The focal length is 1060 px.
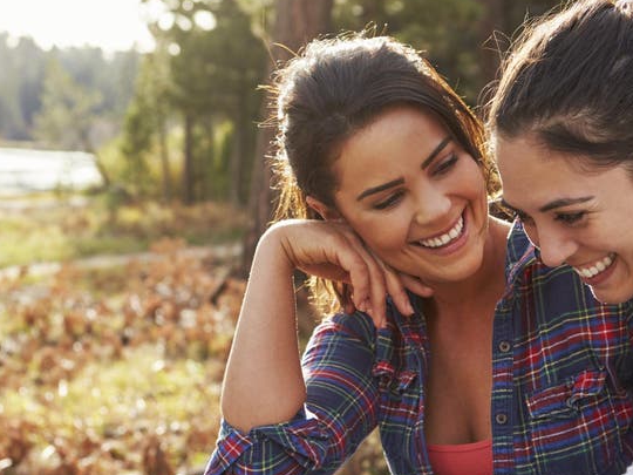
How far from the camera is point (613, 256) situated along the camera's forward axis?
1663mm

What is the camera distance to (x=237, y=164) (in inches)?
839

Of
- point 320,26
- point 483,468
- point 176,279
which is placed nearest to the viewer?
point 483,468

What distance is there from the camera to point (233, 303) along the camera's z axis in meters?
8.73

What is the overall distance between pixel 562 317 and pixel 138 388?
5103 mm

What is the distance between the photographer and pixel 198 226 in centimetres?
2035

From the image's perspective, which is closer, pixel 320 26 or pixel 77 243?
pixel 320 26

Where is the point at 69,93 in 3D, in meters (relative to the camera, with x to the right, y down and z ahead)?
(-7.07, -4.12, 31.00)

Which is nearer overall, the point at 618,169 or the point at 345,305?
the point at 618,169

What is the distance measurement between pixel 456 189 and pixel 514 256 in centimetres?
21

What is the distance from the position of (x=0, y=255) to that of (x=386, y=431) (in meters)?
15.5

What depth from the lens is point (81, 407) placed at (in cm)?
648

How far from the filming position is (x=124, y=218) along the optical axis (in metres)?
22.9

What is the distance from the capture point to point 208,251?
49.6ft

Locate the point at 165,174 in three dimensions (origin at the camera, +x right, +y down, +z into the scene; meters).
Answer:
(-3.72, -1.56, 26.55)

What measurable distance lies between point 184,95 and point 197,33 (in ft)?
4.35

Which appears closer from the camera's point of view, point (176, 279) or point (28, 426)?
point (28, 426)

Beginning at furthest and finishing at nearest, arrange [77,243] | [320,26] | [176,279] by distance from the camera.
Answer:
[77,243] > [176,279] > [320,26]

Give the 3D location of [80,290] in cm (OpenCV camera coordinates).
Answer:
(-247, 56, 1122)

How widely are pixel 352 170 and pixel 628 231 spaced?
840 millimetres

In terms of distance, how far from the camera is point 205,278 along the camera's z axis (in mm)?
10500

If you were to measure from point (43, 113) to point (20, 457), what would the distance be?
99.8 ft

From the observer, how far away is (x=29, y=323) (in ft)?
30.5
